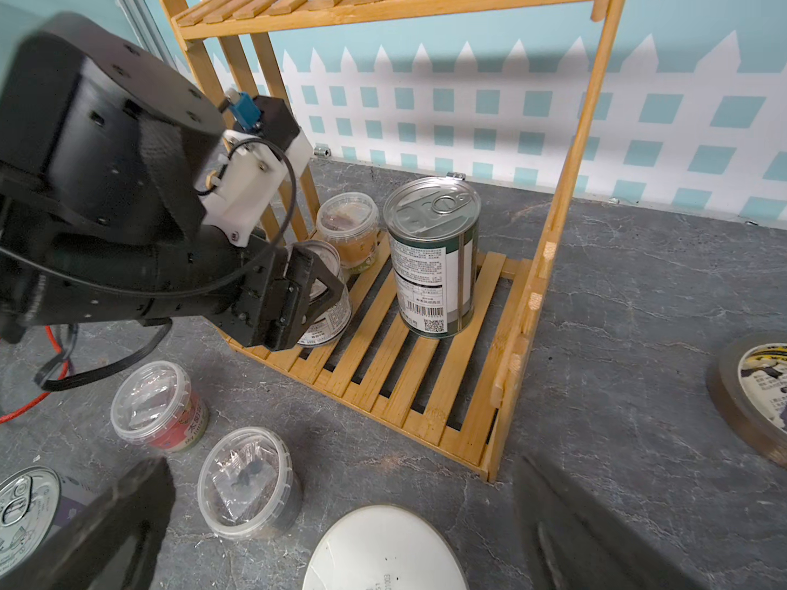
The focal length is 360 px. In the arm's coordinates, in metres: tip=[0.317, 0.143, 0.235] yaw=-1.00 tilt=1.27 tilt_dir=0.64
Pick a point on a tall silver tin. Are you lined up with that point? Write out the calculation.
Tall silver tin: pixel (431, 257)
Going straight down, the gripper lands at: (394, 578)
Offset right in the picture ≈ 0.051 m
Offset up in the picture ≈ 0.185 m
Picture right, in the arm's axes = (cos(yaw), sin(yaw)) = (cos(-1.00), sin(-1.00)) = (0.540, -0.841)
Picture up, in the arm's axes = (-sin(yaw), cos(yaw)) = (0.841, 0.540)
Move = offset right * picture right + offset up * picture up = 0.051 * (0.540, -0.841) + 0.185 * (0.841, 0.540) = (0.183, 0.057) m
Target = tip + move = (0.317, 0.143) + (0.183, 0.057) = (0.500, 0.200) m
Length of the move = sqrt(0.183^2 + 0.057^2) = 0.192 m
Lined up (within 0.02 m)? 0.192 >= 0.02, so no
